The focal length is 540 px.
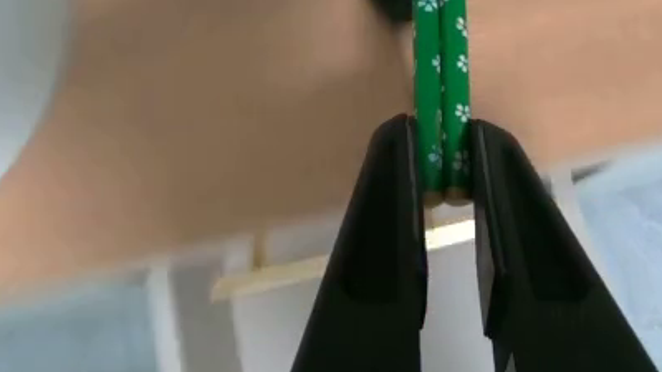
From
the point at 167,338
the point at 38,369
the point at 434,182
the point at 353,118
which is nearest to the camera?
the point at 434,182

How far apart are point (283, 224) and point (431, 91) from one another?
0.072 meters

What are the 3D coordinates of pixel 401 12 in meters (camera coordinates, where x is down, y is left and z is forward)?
(-0.062, -0.025, 0.190)

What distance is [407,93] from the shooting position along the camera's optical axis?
191 mm

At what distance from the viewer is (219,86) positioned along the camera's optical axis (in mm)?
202

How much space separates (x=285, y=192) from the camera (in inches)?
7.59

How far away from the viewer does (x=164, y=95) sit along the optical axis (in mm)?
204

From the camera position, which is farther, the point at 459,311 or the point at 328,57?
the point at 459,311

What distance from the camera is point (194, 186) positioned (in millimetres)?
197

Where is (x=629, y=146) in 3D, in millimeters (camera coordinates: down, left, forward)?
(-13, -102, 175)

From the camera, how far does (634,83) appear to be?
0.177 m

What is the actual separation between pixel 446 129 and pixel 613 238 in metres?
0.870

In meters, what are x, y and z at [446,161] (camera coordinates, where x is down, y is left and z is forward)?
(-0.007, -0.031, 0.144)

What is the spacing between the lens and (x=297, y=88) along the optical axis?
198 mm

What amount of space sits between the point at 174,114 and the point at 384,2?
85 mm

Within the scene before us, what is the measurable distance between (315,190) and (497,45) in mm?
83

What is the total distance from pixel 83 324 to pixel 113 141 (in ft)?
3.051

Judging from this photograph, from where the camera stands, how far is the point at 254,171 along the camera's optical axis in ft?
0.641

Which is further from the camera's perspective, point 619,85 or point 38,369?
point 38,369

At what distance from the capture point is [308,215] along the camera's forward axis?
190 mm

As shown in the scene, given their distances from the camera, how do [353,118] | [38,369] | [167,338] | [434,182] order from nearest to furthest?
[434,182]
[353,118]
[167,338]
[38,369]

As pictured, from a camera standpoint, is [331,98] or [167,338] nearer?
[331,98]

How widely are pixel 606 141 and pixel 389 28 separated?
3.41 inches
